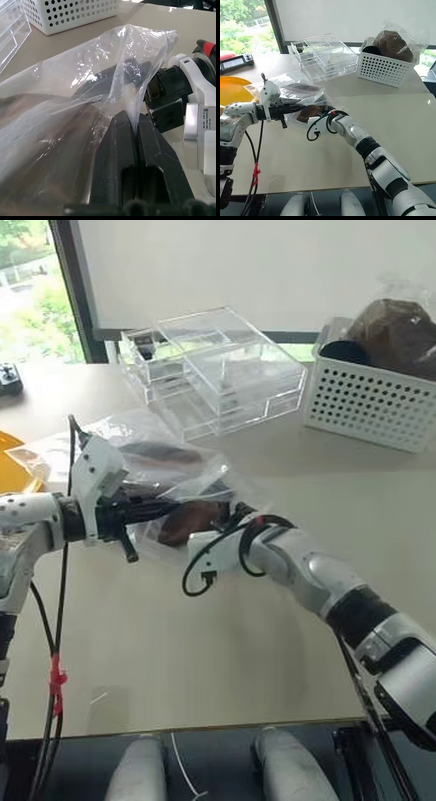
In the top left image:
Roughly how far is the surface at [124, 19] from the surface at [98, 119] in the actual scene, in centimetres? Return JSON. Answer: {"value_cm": 37.9}
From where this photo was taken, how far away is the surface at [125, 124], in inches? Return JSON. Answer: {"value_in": 3.1}
